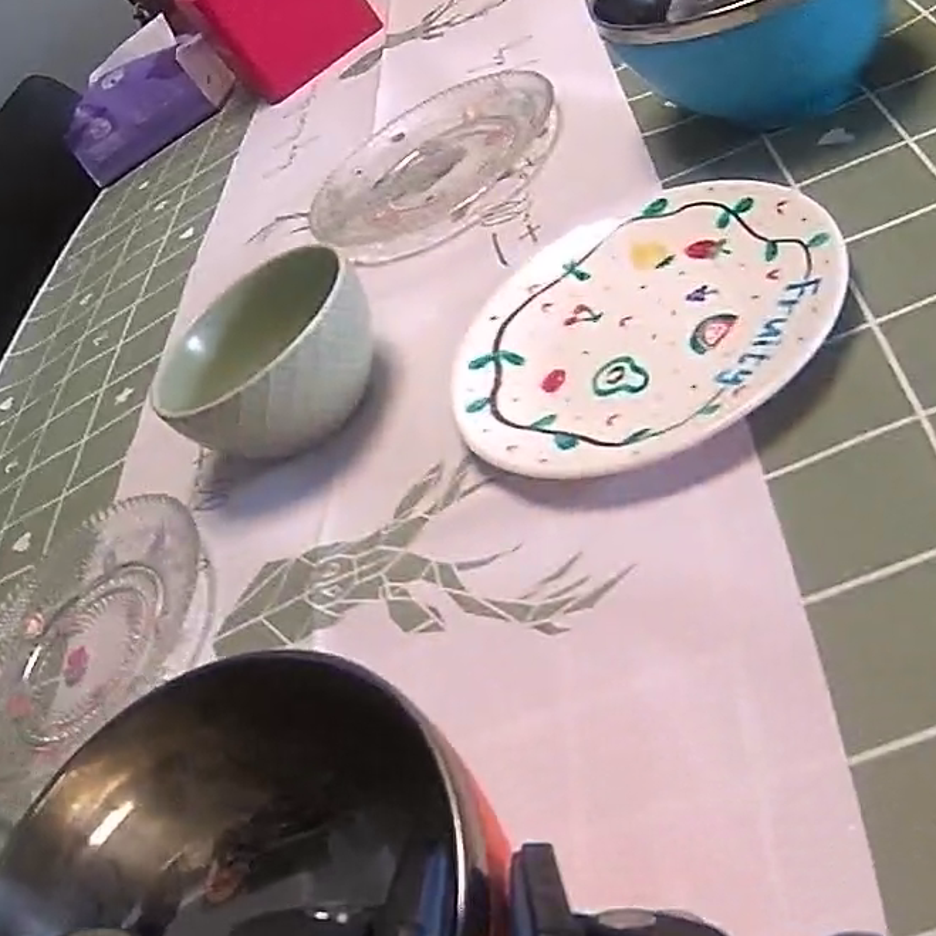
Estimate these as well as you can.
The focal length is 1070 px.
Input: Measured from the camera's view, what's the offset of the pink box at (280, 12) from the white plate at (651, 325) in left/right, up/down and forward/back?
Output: 8.4 inches to the left, 15.0 inches up, 15.6 inches forward
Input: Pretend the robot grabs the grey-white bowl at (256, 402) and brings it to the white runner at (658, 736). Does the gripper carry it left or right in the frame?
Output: right
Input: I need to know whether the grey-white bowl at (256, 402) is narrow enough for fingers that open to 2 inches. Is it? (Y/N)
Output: N
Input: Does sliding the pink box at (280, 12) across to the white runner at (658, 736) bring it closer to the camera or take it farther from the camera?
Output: closer
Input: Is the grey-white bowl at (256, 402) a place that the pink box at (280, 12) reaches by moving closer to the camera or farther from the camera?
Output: closer
